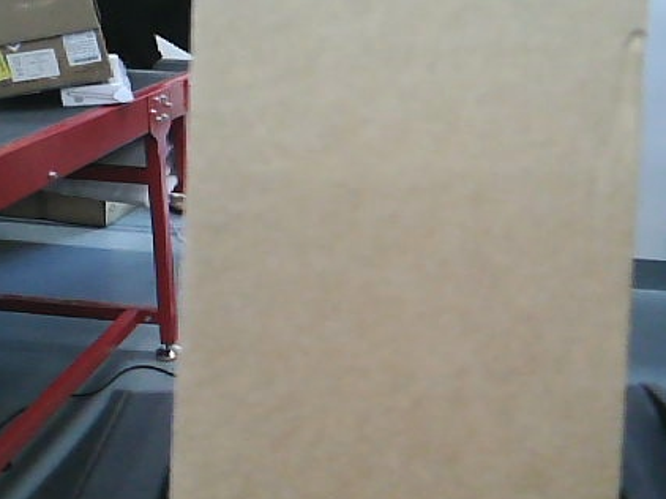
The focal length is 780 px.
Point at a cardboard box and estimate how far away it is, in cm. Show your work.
Pixel: (407, 253)
Opposite edges: (188, 239), (632, 261)
Apparent span = √((632 - 188)² + (261 - 239)²) = 445 px
Actual span ≈ 4.5 cm
Depth = focal length · actual span / apparent span = 780 · 4.5 / 445 = 7.9 cm
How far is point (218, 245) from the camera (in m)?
0.078
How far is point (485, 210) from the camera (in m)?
0.077
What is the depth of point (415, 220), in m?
0.077
